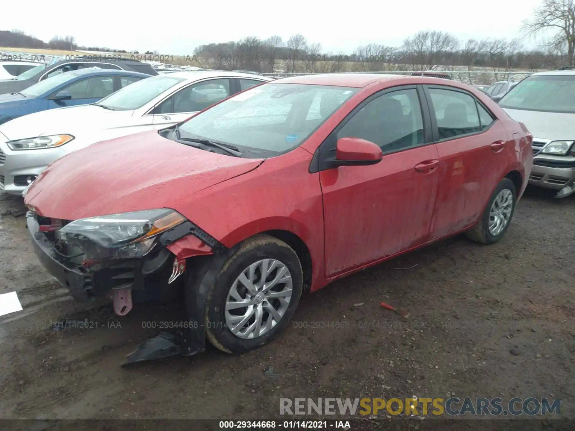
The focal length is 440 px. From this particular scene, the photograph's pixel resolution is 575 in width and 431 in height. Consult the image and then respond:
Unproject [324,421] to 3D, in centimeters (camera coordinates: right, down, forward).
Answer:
(20, 109, 233)

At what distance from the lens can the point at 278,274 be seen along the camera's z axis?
9.18 feet

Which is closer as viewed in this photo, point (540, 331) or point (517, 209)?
point (540, 331)

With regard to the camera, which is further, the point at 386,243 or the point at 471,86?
the point at 471,86

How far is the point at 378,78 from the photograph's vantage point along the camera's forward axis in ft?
11.6

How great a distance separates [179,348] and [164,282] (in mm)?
410

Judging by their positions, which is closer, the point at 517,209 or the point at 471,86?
the point at 471,86

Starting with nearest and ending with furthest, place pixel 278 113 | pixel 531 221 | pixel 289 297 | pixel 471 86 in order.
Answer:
pixel 289 297 < pixel 278 113 < pixel 471 86 < pixel 531 221

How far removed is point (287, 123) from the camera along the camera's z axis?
3.28 m

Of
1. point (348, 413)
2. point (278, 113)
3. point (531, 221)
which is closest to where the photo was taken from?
point (348, 413)

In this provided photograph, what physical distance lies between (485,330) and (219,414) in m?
2.01

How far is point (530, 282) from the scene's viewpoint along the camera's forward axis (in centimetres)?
396

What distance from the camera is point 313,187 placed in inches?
112

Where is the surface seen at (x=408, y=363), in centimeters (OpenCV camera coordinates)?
(77, 94, 280)

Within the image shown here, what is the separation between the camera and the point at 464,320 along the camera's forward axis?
3312mm

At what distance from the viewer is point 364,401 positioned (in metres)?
2.47

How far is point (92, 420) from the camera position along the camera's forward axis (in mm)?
2248

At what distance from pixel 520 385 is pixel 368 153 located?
1677 mm

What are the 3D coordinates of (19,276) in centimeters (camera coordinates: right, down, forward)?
(-227, 51, 373)

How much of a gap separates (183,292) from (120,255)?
0.48m

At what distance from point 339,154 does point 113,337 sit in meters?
1.92

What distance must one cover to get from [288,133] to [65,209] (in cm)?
152

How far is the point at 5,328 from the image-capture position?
3.01 m
